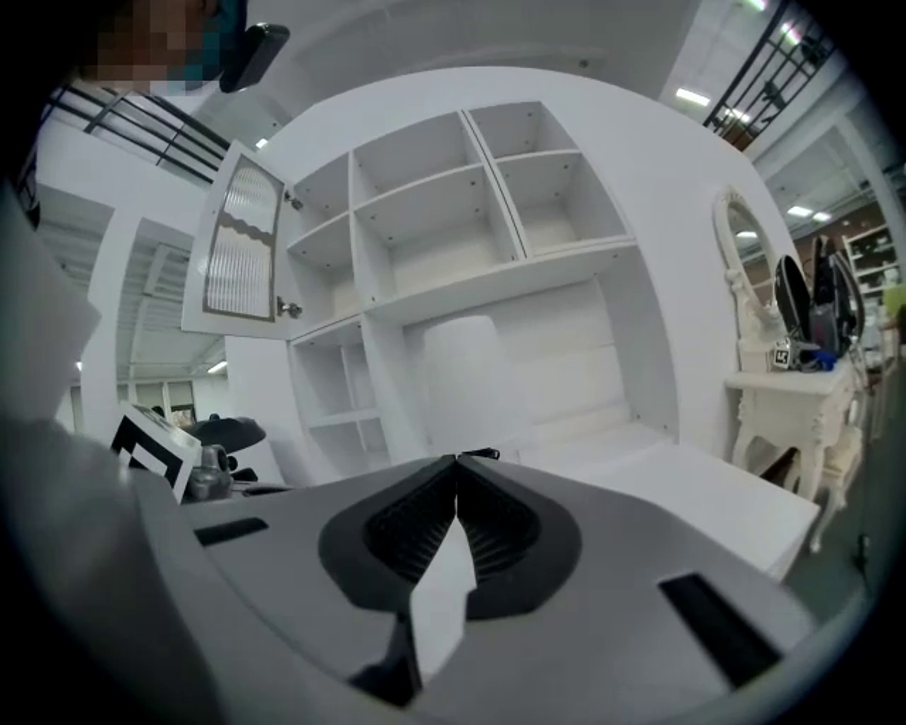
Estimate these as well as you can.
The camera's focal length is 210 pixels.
The shade at 476,383 has a width of 13.1 cm.
The camera is separated from the shade at 476,383 by 28.7 cm.
